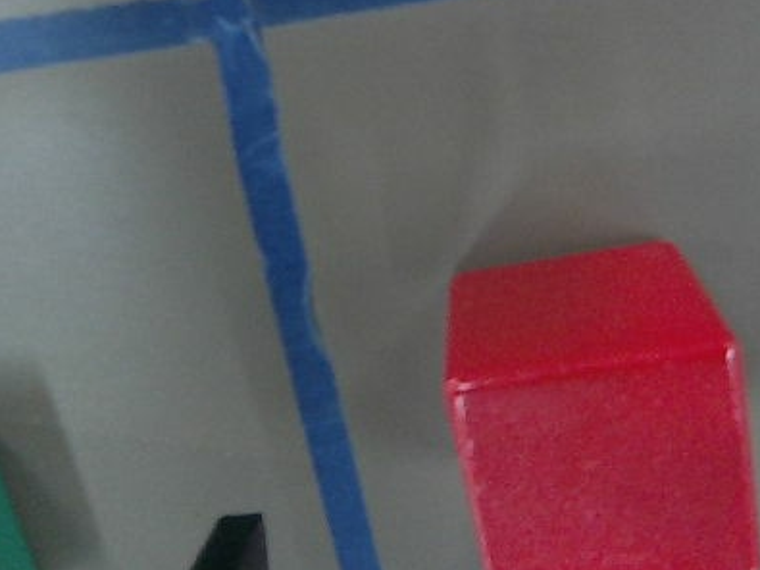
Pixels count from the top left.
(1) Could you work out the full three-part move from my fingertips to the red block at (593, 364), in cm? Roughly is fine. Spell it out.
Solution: right one centimetre, up three centimetres, back one centimetre
